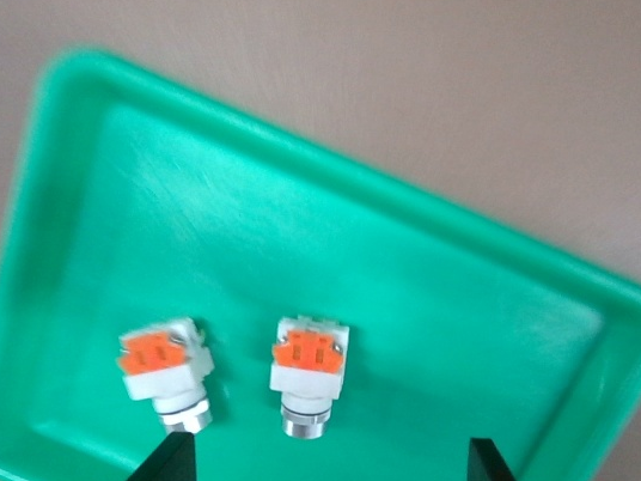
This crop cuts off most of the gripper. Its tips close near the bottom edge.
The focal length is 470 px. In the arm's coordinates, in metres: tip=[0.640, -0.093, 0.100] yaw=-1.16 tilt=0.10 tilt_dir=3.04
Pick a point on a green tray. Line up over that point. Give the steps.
Green tray: pixel (164, 205)
Going straight down, the gripper lands at: (352, 364)
Gap right in the picture: about -0.101 m
Gap up in the picture: about 0.093 m
Picture right, in the arm's axes = (cos(yaw), sin(yaw)) = (cos(-1.16), sin(-1.16)) = (0.399, -0.917)
Picture up, in the arm's axes = (-sin(yaw), cos(yaw)) = (0.917, 0.399)
Move = gap right * picture right + gap up * picture up = -0.101 * (0.399, -0.917) + 0.093 * (0.917, 0.399) = (0.045, 0.130) m
Target = tip + move = (0.640, -0.093) + (0.045, 0.130) = (0.685, 0.037) m
Distance to move = sqrt(0.045^2 + 0.130^2) = 0.138 m
Already lined up (within 0.02 m)? 0.138 >= 0.02, so no
